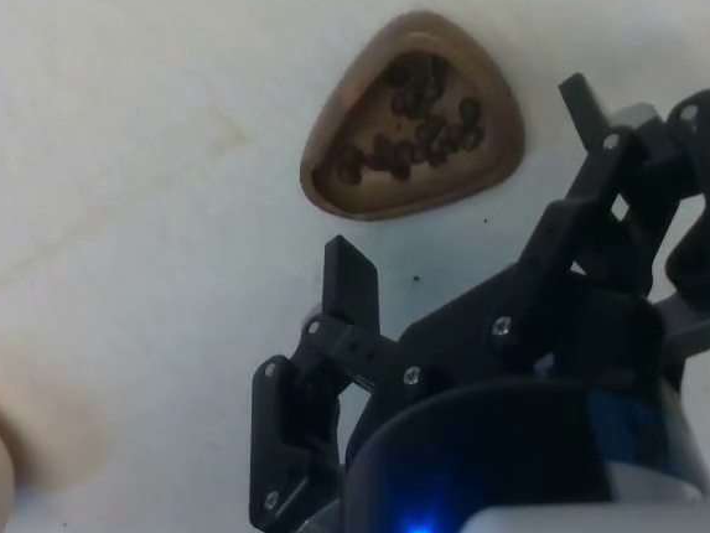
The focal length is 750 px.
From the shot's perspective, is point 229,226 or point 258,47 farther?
point 229,226

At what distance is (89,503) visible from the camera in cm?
47.5

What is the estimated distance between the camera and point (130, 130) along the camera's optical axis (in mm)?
336

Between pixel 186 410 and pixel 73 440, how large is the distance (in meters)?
0.079

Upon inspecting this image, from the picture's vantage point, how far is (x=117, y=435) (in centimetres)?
43.9

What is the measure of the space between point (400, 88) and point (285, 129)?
0.055 meters

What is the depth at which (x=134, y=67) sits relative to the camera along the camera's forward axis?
0.320 m

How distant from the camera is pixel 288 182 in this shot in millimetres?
338

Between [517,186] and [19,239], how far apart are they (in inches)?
9.49

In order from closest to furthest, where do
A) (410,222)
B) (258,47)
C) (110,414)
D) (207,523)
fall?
(258,47), (410,222), (110,414), (207,523)

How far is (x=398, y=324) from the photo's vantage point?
0.369 m

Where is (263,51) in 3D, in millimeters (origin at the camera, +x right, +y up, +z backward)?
(-37, 87, -309)

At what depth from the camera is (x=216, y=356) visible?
15.65 inches

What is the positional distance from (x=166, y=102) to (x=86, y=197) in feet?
0.219

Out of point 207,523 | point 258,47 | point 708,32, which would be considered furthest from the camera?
point 207,523

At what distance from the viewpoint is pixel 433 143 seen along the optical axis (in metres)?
0.314

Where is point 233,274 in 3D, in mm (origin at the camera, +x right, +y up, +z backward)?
(-59, -4, -369)

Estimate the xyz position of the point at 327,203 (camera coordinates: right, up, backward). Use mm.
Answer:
(-12, 27, -324)

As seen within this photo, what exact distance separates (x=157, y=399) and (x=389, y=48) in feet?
0.796

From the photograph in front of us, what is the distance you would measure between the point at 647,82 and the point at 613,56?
1.7cm

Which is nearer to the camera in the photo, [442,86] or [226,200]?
[442,86]

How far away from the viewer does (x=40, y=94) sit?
0.333 meters
